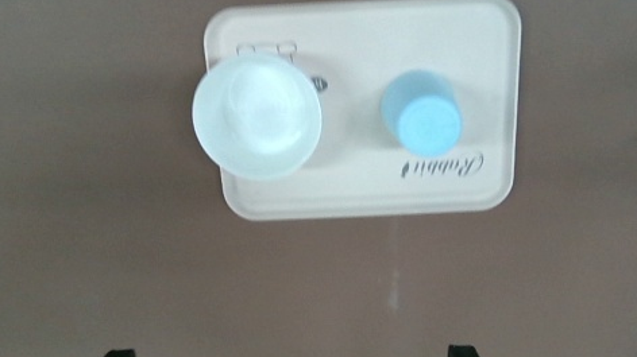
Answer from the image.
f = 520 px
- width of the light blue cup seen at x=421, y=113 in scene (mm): 60
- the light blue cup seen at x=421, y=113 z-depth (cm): 44
